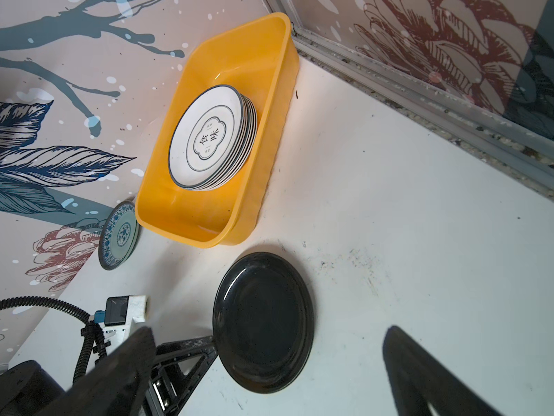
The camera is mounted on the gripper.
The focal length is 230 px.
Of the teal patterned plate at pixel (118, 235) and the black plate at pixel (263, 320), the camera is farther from the teal patterned plate.
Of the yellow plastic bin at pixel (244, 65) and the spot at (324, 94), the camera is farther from the yellow plastic bin at pixel (244, 65).
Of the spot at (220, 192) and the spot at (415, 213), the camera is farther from the spot at (220, 192).
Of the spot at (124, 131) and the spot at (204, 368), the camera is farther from the spot at (124, 131).
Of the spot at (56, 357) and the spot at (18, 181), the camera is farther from the spot at (56, 357).
